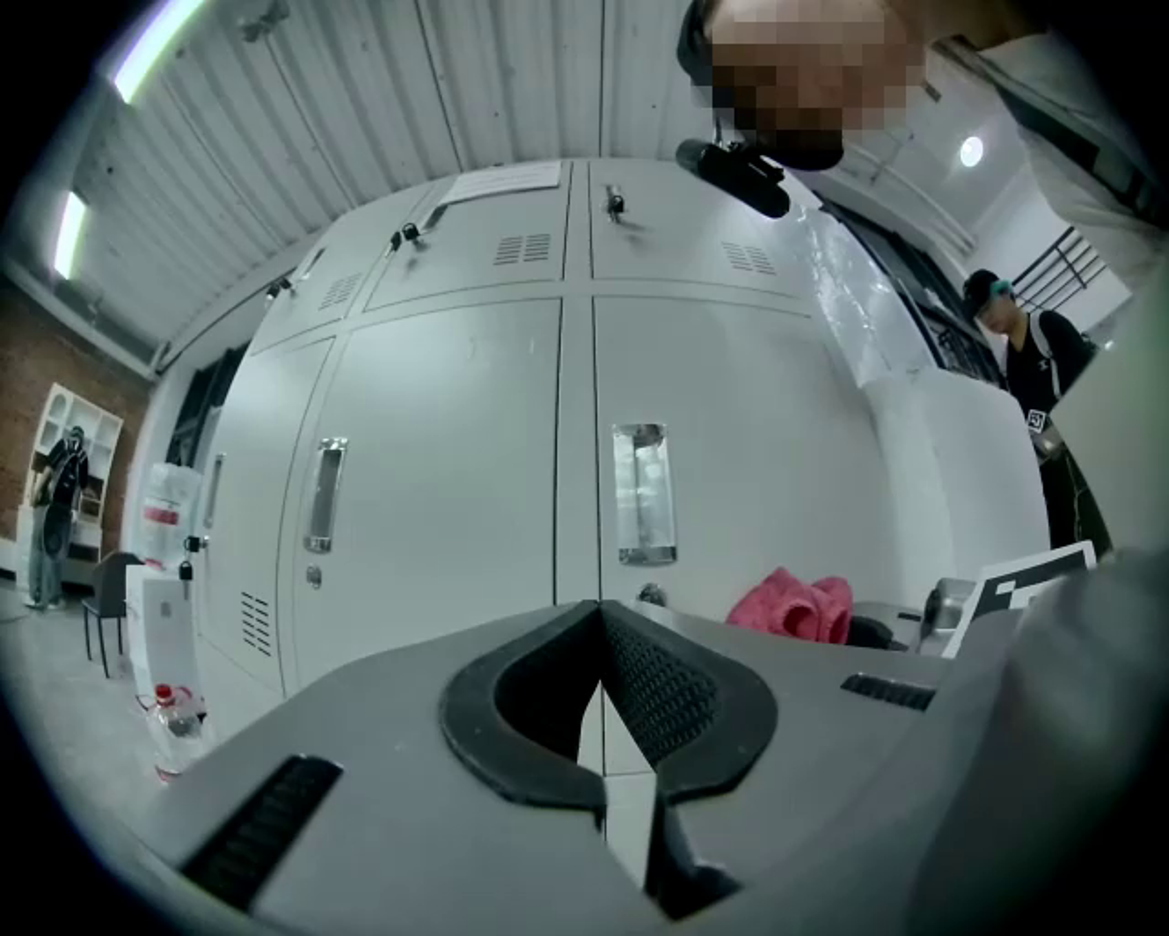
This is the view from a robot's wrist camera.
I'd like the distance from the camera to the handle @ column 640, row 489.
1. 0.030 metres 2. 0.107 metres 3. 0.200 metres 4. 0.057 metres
3.
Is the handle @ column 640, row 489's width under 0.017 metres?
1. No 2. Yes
1.
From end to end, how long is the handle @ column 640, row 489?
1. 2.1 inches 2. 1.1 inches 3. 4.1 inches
3.
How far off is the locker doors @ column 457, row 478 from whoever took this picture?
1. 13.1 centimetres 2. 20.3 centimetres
2.
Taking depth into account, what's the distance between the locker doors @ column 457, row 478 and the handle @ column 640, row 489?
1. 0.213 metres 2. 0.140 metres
2.
